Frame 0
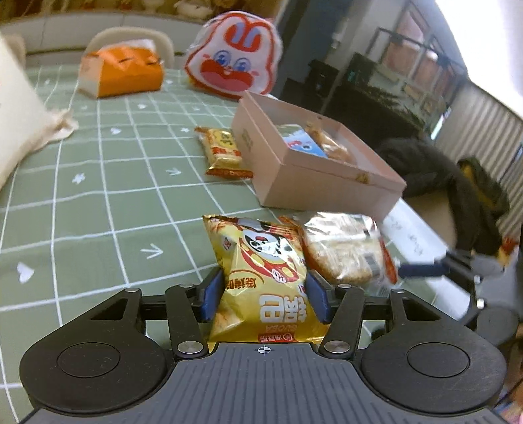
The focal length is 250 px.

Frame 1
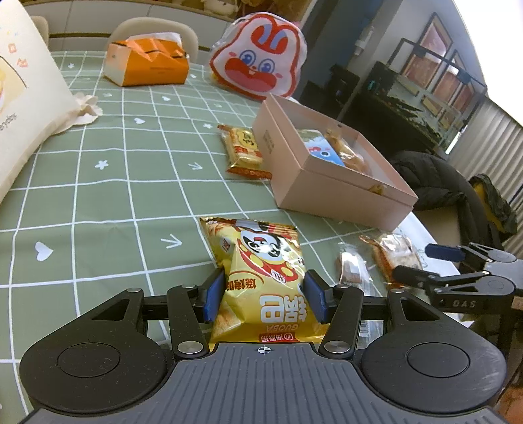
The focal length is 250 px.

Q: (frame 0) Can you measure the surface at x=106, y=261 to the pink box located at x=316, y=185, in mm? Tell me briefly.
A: Roughly 203 mm in a straight line.
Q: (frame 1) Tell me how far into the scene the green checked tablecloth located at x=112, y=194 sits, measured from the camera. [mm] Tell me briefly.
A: Around 180 mm.
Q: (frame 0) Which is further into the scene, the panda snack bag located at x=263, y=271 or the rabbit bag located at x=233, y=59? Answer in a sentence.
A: The rabbit bag, it's more distant.
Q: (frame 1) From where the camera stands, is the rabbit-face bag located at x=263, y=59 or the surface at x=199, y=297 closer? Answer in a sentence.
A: Pretty sure it's the surface at x=199, y=297.
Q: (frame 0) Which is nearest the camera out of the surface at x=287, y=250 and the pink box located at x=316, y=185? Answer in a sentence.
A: The closer one is the surface at x=287, y=250.
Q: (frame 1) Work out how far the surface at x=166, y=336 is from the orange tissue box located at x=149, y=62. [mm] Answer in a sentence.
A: The distance is about 419 mm.
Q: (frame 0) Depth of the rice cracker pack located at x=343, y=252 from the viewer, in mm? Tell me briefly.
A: Approximately 191 mm.
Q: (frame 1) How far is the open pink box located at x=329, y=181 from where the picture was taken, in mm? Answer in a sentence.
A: Its depth is about 247 mm.
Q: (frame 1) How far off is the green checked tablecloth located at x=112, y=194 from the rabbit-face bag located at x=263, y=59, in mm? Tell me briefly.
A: 453 mm or so.
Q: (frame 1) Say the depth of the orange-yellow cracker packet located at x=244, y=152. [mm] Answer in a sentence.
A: The depth is 277 mm.
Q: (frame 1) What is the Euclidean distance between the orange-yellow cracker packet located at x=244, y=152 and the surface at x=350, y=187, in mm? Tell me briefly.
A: Around 124 mm, point to point.
